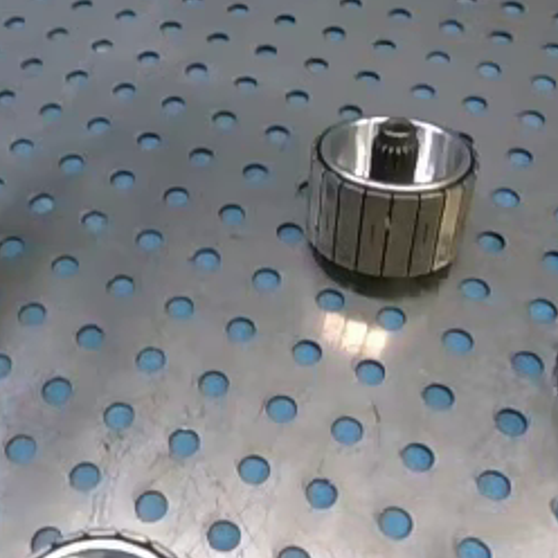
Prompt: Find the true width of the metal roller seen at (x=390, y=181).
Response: Approximately 35 millimeters

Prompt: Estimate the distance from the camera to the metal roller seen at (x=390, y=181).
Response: Approximately 197 millimeters

